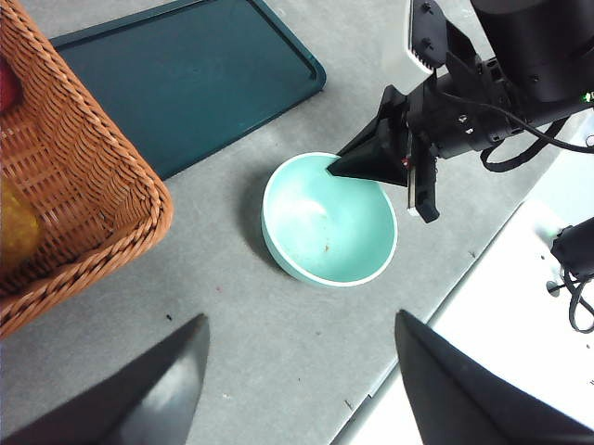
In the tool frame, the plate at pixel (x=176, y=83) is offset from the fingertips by 0.124 m to the left, 0.054 m up and 0.324 m forward.
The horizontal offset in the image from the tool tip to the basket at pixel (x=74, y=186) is 0.177 m to the left.
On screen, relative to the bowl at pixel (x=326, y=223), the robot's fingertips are lower.
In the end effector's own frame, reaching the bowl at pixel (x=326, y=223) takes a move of 0.020 m to the right, 0.072 m down and 0.277 m forward.
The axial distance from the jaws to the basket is 0.210 m.
